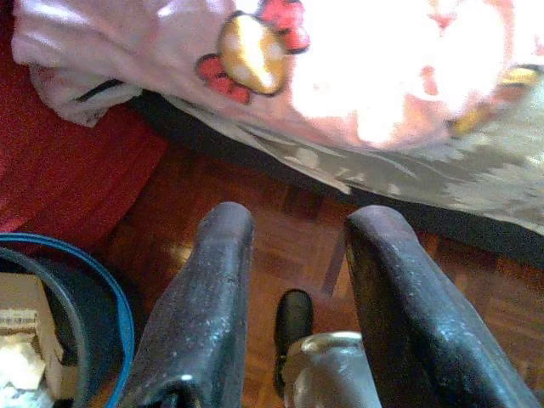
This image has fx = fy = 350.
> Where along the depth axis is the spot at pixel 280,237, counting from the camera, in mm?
716 mm
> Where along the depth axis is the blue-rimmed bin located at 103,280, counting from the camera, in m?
0.548 m
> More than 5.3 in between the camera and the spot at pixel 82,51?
yes
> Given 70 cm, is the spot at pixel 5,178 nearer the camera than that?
yes
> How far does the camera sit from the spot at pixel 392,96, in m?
0.283 m
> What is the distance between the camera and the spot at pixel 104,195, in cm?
59.7 cm
